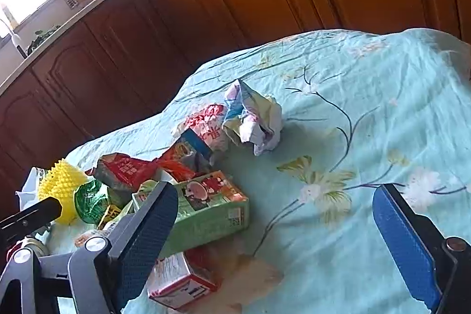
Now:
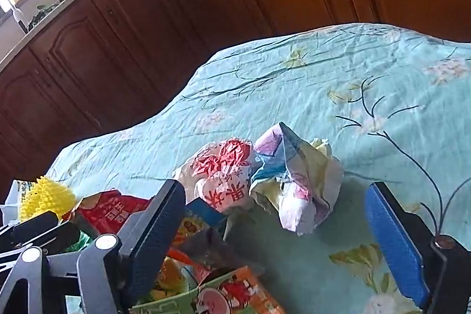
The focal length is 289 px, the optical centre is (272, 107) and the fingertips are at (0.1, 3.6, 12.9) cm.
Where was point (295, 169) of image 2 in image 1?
[248, 105]
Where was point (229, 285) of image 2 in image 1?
[208, 180]
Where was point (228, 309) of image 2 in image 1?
[206, 193]
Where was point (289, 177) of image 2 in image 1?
[245, 112]
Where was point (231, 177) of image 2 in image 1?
[211, 122]
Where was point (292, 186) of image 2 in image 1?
[247, 117]
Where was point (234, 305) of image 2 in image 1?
[210, 192]
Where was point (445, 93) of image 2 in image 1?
[361, 63]
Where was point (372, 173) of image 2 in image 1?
[305, 117]
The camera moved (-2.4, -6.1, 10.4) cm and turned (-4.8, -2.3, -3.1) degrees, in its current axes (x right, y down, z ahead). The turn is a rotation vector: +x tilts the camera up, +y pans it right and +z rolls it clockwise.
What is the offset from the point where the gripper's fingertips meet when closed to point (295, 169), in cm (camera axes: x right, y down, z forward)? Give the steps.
In image 1: (248, 105)
Lens distortion: small
Corrected for the turn = (248, 105) rotated by (4.8, 2.3, 3.1) degrees = (260, 80)
Shift in y = 80 - 169 = -89 px
Pixels from centre = 80 - 107 = -27 px
Depth = (focal length * move down - pixels from centre * move ahead) / shift = (289 * (-6.1) - (-27) * 10.4) / (-89) = (-1762.9 - (-280.8)) / (-89) = -1482.1 / (-89) = 16.7 cm
Right of the camera = (x - centre x) * depth / focal length = (295 - 272) * 16.7 / 289 = 1.3 cm
Down from the camera = (y - centre y) * depth / focal length = (169 - 107) * 16.7 / 289 = 3.6 cm
From the fingertips = (right, down, depth) - fingertips = (1.3, 3.6, 16.7) - (0.1, 3.6, 12.9) = (1.2, 0.0, 3.8) cm
Between the fingers? no
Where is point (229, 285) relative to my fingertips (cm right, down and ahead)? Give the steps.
In image 1: (208, 180)
Lens distortion: too large to triangulate
Depth ≈ 13.9 cm
Right of the camera ≈ -2.4 cm
Down from the camera ≈ 10.0 cm
From the fingertips = (right, down, depth) - fingertips = (-2.4, 10.0, 13.9) - (0.1, 3.6, 12.9) = (-2.5, 6.4, 1.0) cm
Between the fingers? no
